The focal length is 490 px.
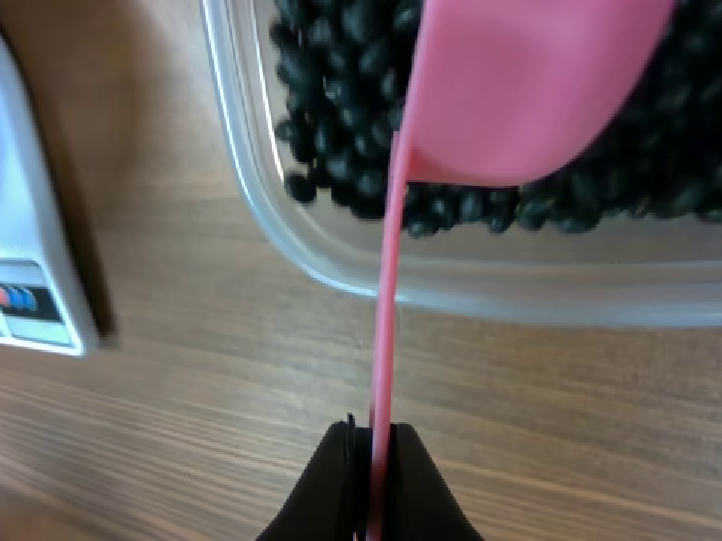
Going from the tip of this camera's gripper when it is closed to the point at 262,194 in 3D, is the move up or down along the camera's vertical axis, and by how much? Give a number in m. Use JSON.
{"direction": "up", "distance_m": 0.054}

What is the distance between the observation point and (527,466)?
198 millimetres

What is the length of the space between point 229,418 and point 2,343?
20.9 cm

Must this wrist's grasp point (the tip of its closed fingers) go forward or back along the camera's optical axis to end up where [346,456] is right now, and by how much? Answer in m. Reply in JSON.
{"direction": "back", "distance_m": 0.018}

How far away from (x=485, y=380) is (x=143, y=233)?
0.611 ft

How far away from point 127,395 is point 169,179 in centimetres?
15.2

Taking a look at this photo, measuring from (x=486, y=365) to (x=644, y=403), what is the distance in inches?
2.23

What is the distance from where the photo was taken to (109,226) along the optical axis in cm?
26.7

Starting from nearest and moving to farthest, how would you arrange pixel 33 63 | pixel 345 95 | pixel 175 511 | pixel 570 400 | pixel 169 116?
pixel 345 95 → pixel 570 400 → pixel 169 116 → pixel 33 63 → pixel 175 511

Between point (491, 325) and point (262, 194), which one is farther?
point (491, 325)

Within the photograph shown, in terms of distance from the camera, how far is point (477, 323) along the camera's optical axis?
0.189 metres

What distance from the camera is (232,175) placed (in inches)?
8.67

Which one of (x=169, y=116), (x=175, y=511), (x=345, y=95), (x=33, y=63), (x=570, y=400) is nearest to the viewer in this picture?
(x=345, y=95)

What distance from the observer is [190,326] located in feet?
0.863

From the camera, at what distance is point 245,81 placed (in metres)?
0.123

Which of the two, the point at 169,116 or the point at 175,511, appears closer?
the point at 169,116

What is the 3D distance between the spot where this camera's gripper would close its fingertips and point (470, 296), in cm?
4.0

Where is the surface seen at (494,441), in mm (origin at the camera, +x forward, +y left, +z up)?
(201, -56, -71)

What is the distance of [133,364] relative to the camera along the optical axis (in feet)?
0.969

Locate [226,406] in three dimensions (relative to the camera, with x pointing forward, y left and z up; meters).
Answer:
(0.269, 0.074, -0.075)

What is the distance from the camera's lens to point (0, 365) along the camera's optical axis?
1.214 ft

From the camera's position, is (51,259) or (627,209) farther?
(51,259)

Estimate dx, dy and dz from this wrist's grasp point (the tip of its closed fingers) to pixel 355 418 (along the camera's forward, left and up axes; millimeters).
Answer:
(136, 5, -36)

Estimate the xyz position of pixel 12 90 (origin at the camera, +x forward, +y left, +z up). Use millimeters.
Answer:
(247, 175, 90)

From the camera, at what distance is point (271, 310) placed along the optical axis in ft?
0.768

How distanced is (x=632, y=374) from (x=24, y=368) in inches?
15.28

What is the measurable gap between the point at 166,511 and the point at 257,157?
0.298 m
